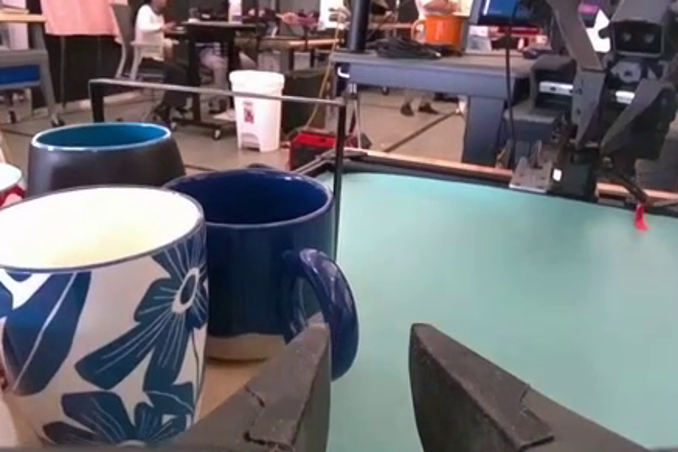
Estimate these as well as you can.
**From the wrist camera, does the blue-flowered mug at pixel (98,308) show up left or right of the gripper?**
left

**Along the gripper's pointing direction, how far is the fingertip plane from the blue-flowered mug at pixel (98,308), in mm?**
53

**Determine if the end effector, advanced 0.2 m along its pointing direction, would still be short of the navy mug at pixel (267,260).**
no

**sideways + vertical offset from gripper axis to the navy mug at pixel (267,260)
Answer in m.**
left by 0.041, down by 0.036

